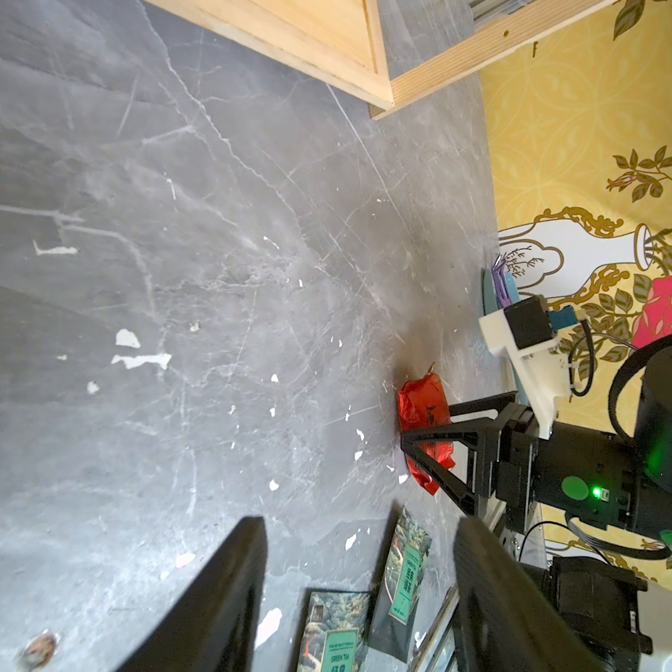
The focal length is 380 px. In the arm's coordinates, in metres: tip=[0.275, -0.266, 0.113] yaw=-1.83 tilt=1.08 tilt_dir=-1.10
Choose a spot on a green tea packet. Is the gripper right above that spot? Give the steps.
Green tea packet: pixel (398, 591)
Where the gripper would land: (146, 480)
Error right in the image ~ 0.192 m
Error up in the image ~ -0.108 m
Image right, in the arm's axes = (cos(yaw), sin(yaw)) = (cos(-1.83), sin(-1.83)) = (-0.256, -0.967)
Image up, in the arm's axes = (-sin(yaw), cos(yaw)) = (0.967, -0.256)
Move = error right * image right + error up * image up = 0.192 * (-0.256, -0.967) + (-0.108) * (0.967, -0.256) = (-0.154, -0.158) m
Target = tip + move = (0.275, -0.266) + (-0.154, -0.158) = (0.121, -0.424) m
Length of the move = sqrt((-0.154)**2 + (-0.158)**2) = 0.221 m
Lined up (within 0.02 m)? 0.221 >= 0.02, so no
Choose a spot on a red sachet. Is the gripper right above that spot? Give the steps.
Red sachet: pixel (424, 407)
Where the gripper would land: (146, 480)
Error right in the image ~ 0.219 m
Error up in the image ~ 0.022 m
Image right, in the arm's axes = (cos(yaw), sin(yaw)) = (cos(-1.83), sin(-1.83)) = (-0.256, -0.967)
Image up, in the arm's axes = (-sin(yaw), cos(yaw)) = (0.967, -0.256)
Move = error right * image right + error up * image up = 0.219 * (-0.256, -0.967) + 0.022 * (0.967, -0.256) = (-0.035, -0.217) m
Target = tip + move = (0.275, -0.266) + (-0.035, -0.217) = (0.240, -0.483) m
Length of the move = sqrt((-0.035)**2 + (-0.217)**2) = 0.220 m
Lined up (within 0.02 m)? 0.220 >= 0.02, so no
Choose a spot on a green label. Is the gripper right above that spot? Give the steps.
Green label: pixel (413, 561)
Where the gripper would land: (146, 480)
Error right in the image ~ 0.219 m
Error up in the image ~ -0.097 m
Image right, in the arm's axes = (cos(yaw), sin(yaw)) = (cos(-1.83), sin(-1.83)) = (-0.256, -0.967)
Image up, in the arm's axes = (-sin(yaw), cos(yaw)) = (0.967, -0.256)
Move = error right * image right + error up * image up = 0.219 * (-0.256, -0.967) + (-0.097) * (0.967, -0.256) = (-0.150, -0.187) m
Target = tip + move = (0.275, -0.266) + (-0.150, -0.187) = (0.125, -0.453) m
Length of the move = sqrt((-0.150)**2 + (-0.187)**2) = 0.240 m
Lined up (within 0.02 m)? 0.240 >= 0.02, so no
